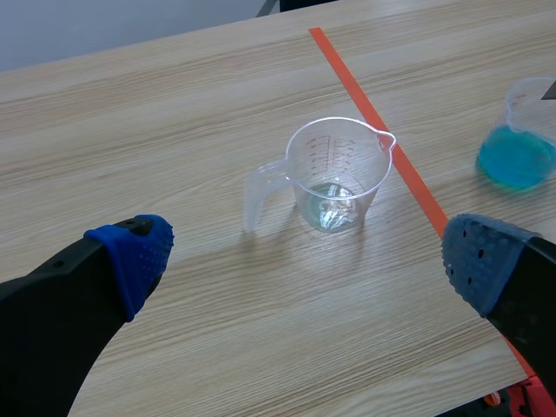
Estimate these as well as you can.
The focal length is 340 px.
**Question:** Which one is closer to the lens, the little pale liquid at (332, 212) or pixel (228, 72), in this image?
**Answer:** The little pale liquid at (332, 212).

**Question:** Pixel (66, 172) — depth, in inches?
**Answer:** About 16 in.

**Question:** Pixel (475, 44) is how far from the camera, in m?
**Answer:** About 0.51 m.

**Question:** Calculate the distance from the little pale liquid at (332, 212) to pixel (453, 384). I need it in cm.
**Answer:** About 18 cm.

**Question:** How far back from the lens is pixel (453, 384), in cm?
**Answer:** About 29 cm.

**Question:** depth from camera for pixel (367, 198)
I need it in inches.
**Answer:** About 12 in.

